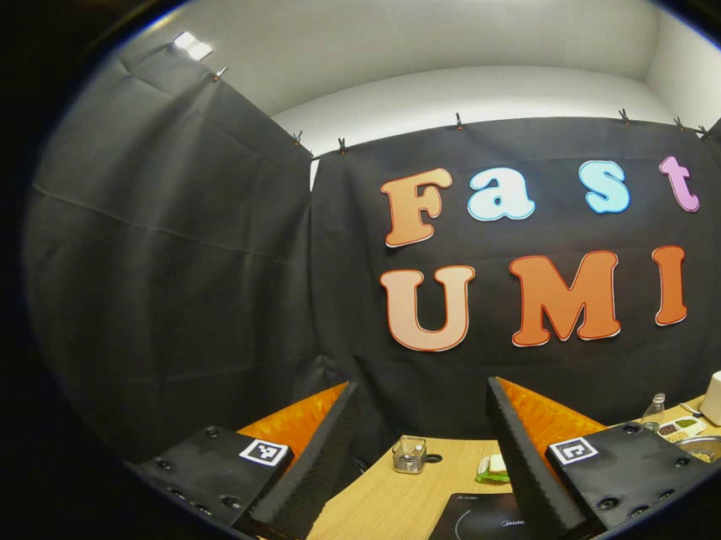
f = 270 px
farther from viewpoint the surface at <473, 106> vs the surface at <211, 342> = surface at <473, 106>
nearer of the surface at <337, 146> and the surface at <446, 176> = surface at <446, 176>
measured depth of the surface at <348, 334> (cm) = 85.1
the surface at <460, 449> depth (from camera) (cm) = 58.4
